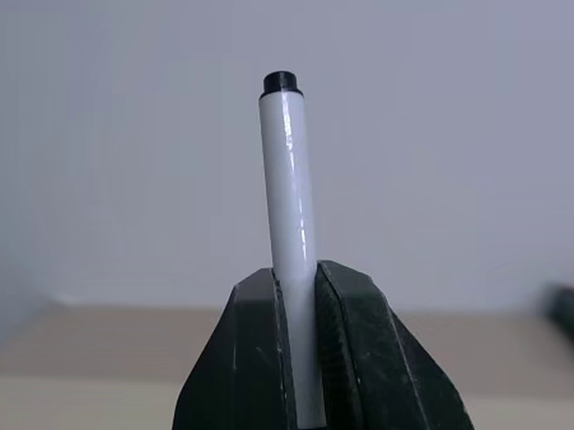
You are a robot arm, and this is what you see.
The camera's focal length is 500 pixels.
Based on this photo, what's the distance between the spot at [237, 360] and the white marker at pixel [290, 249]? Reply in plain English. 3.0 centimeters or so.
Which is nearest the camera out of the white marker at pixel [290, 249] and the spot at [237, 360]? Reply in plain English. The closer one is the spot at [237, 360].
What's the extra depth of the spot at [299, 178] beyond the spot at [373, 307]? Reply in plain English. The spot at [299, 178] sits 2.3 centimeters further back.
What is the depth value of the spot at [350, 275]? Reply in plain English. Looks like 8.5 centimeters.
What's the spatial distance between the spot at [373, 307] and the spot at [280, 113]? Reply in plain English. It comes to 4.5 centimeters.
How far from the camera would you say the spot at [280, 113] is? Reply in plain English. Maybe 10.0 centimeters.
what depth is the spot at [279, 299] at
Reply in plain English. It's roughly 8.4 centimeters from the lens.
